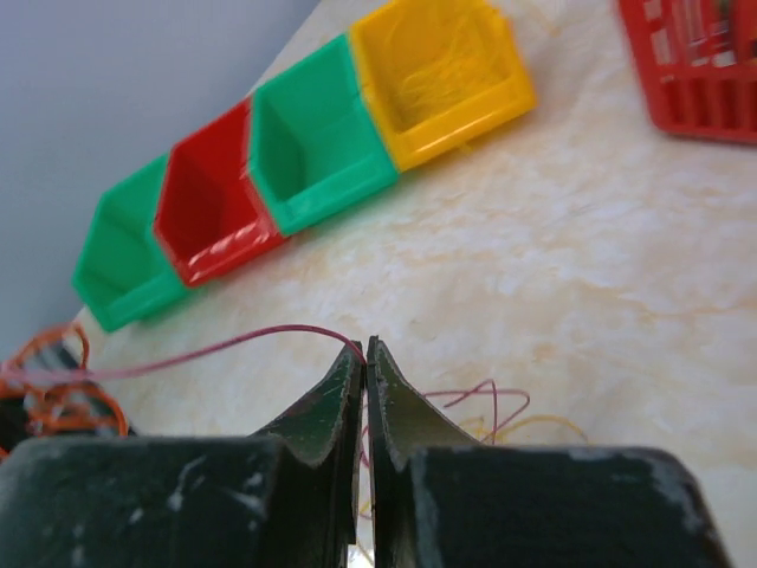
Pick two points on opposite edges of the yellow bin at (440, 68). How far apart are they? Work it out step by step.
Real size ~ 12.1 cm
Edges: (365, 102), (512, 32)
Apparent size = sqrt((512 - 365)**2 + (102 - 32)**2) = 163 px
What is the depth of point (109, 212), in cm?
55.8
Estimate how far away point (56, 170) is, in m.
0.614
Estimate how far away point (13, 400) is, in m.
0.370
